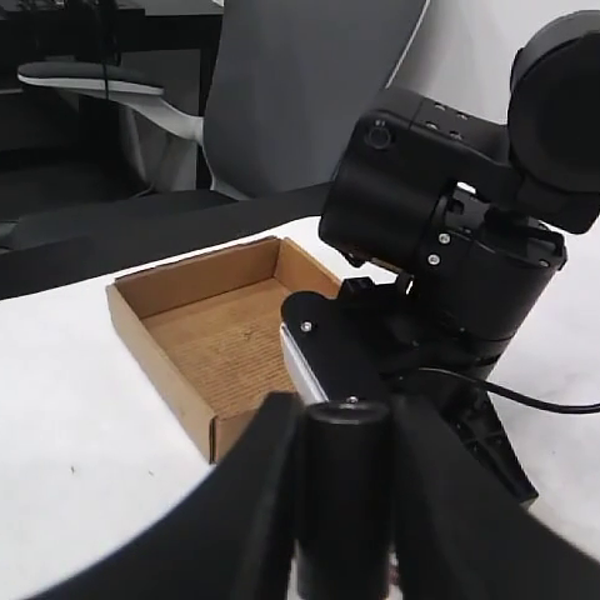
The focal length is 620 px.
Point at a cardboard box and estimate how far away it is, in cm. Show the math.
Position in the image: (195, 278)
Edge pixels: (151, 381), (318, 263)
Apparent span = √((318 − 151)² + (381 − 263)²) = 204 px
Real span ≈ 15.7 cm
Depth = focal length × real span / apparent span = 620 × 15.7 / 204 = 47.7 cm
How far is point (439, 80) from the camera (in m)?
0.964
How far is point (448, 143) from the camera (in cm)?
24.7
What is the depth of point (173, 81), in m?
1.365
